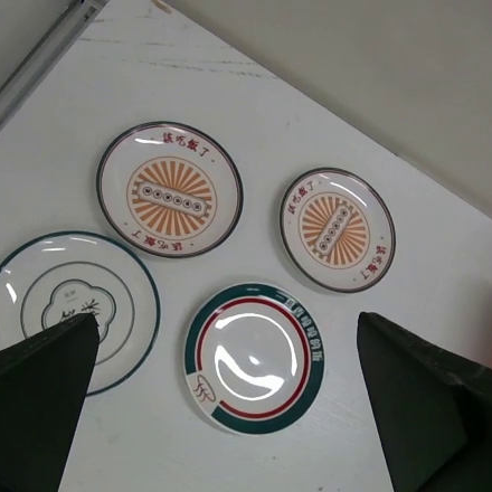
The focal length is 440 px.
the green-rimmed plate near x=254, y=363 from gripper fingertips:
0.39 metres
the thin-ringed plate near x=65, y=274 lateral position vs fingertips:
0.19 metres to the left
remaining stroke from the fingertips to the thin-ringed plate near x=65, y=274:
0.22 metres
